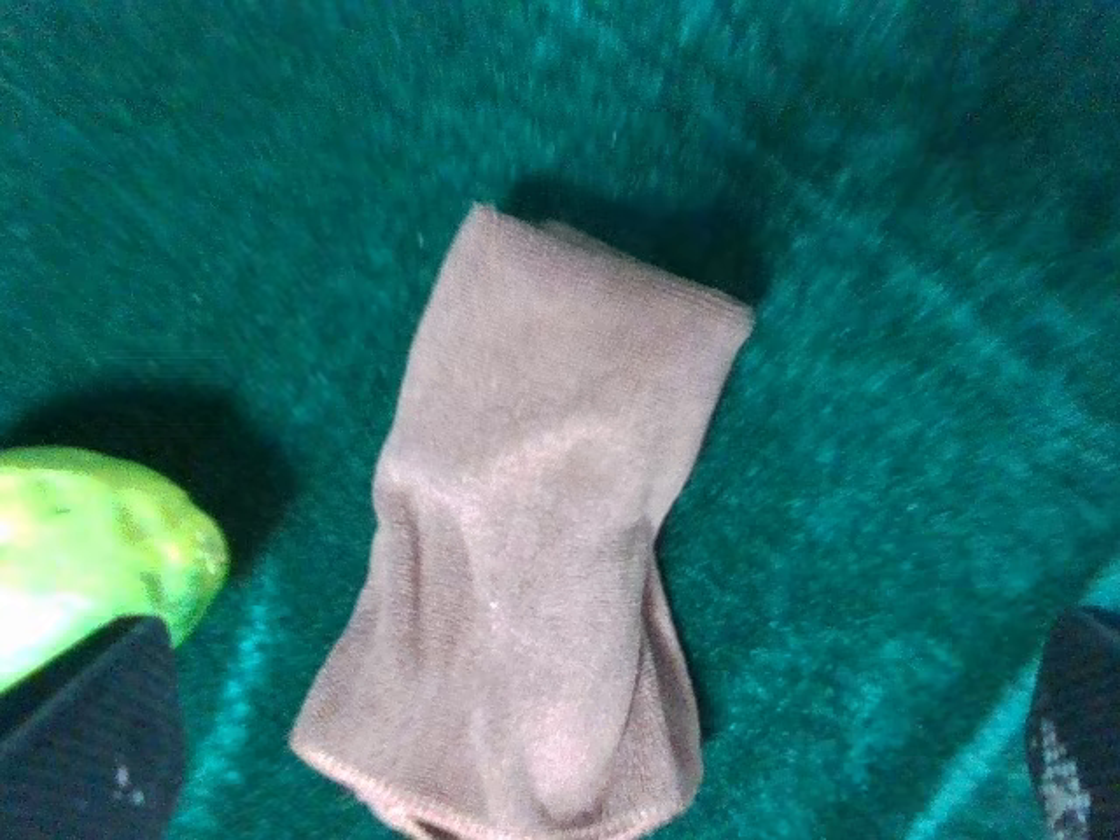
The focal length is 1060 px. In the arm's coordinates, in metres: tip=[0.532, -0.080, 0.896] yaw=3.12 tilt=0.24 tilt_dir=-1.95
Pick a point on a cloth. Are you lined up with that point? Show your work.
Cloth: pixel (503, 690)
Going straight down, the gripper lands at: (532, 448)
Gap right in the picture ≈ -0.009 m
Gap up in the picture ≈ -0.064 m
Picture right, in the arm's axes = (cos(yaw), sin(yaw)) = (cos(3.12), sin(3.12)) = (-1.000, 0.022)
Picture up, in the arm's axes = (-sin(yaw), cos(yaw)) = (-0.022, -1.000)
Move = gap right × picture right + gap up × picture up = -0.009 × (-1.000, 0.022) + (-0.064) × (-0.022, -1.000) = (0.010, 0.064) m
New position = tip + move = (0.532, -0.080) + (0.010, 0.064) = (0.542, -0.016) m
Distance to move = √(0.010² + 0.064²) = 0.065 m
Lined up (within 0.02 m)? 0.065 ≥ 0.02, so no
